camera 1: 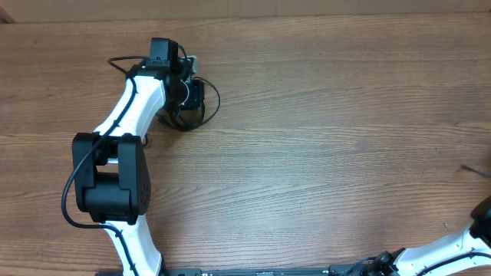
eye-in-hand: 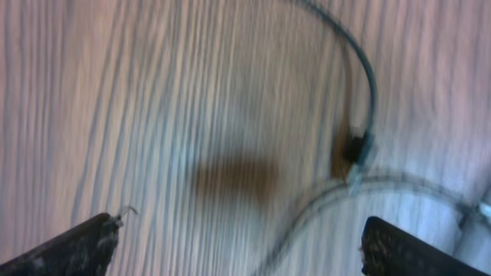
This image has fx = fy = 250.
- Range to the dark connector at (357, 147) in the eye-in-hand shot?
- Around 14.3 centimeters
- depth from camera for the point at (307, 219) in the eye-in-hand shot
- Around 14.9 centimeters
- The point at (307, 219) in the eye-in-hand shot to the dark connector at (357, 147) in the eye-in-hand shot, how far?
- Around 5.2 centimeters
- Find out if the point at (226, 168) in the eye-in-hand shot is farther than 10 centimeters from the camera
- Yep
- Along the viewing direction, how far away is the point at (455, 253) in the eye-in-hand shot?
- Around 14.1 centimeters
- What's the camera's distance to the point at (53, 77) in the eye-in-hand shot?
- Around 16.1 centimeters
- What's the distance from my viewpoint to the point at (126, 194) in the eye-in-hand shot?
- Around 16.0 centimeters
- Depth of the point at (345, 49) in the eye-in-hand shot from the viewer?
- Around 14.0 centimeters
